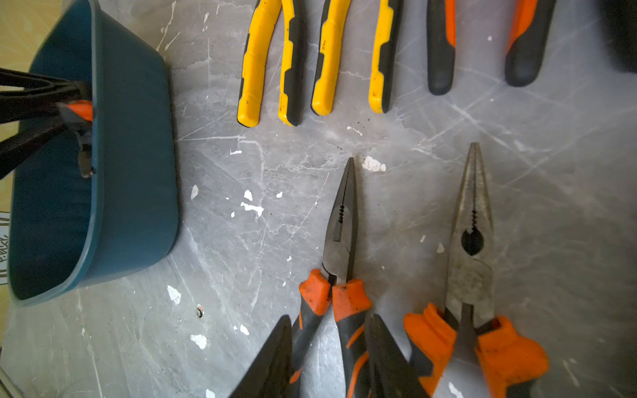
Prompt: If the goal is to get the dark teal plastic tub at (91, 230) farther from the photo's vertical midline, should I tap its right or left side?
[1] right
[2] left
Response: [1] right

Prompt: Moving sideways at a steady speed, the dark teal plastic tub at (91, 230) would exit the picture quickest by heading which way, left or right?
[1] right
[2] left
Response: [2] left

